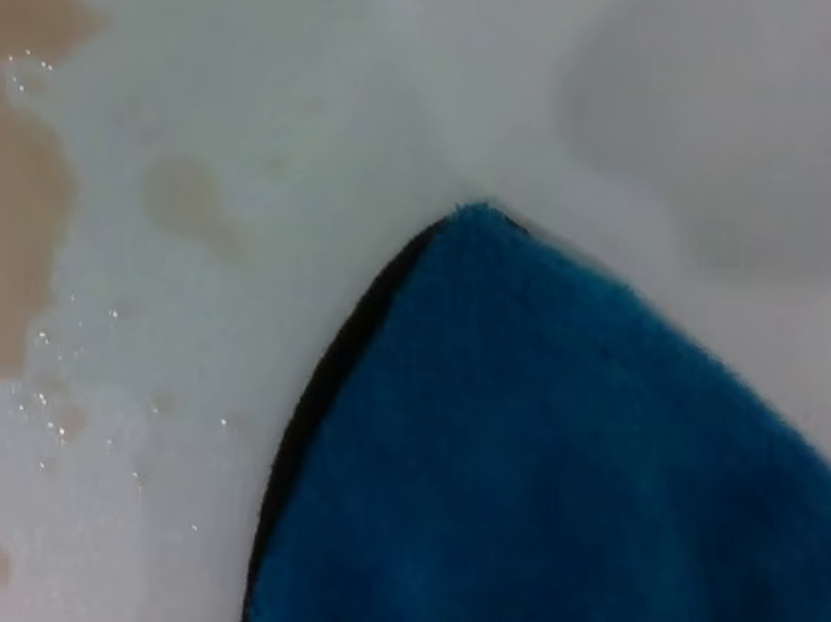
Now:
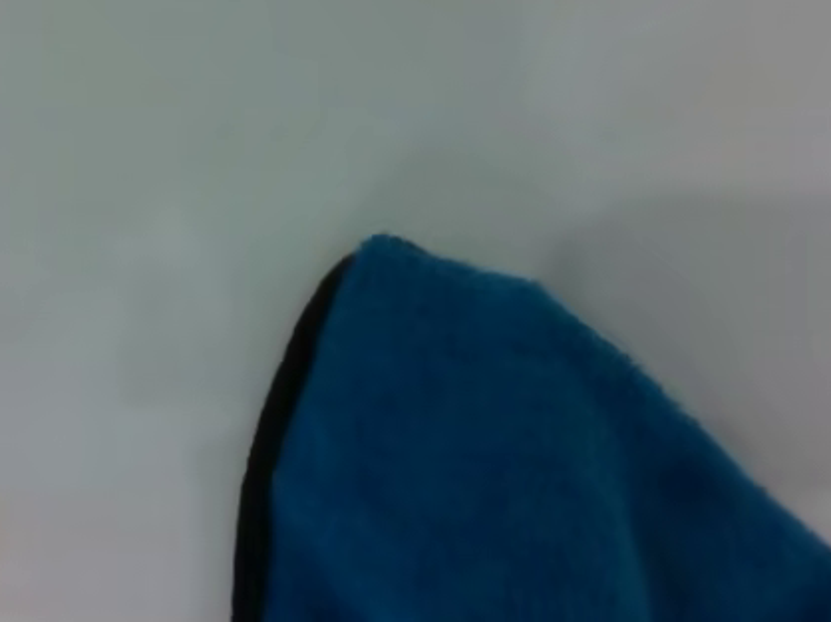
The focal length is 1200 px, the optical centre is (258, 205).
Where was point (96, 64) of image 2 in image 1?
out of view
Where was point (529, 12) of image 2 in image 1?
out of view
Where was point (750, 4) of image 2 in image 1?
out of view
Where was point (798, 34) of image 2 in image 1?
out of view
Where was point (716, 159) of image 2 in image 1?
out of view
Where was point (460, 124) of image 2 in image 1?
out of view
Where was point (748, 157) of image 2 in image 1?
out of view
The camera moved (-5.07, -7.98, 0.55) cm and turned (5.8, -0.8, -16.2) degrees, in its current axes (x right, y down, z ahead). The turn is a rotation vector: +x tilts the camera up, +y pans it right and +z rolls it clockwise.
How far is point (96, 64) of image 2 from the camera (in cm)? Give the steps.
Match in image 1: out of view, so can't triangulate
Depth ~ 20.4 cm
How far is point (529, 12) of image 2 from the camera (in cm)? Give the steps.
Match in image 1: out of view, so can't triangulate
Depth ~ 21.2 cm
